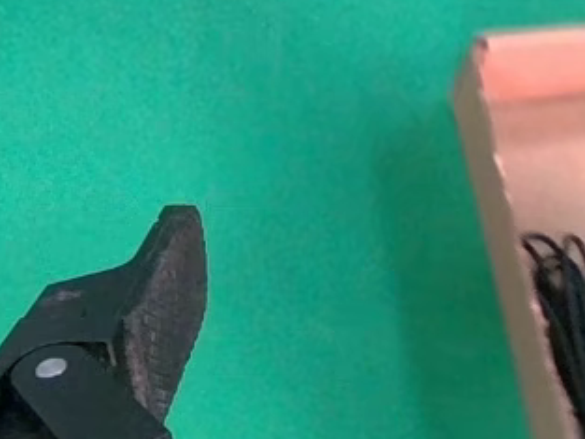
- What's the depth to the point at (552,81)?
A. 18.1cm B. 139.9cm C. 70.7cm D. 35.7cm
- D
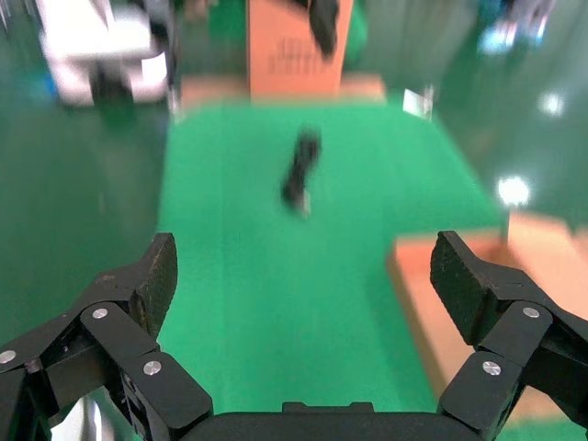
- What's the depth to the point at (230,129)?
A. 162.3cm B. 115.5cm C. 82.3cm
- C
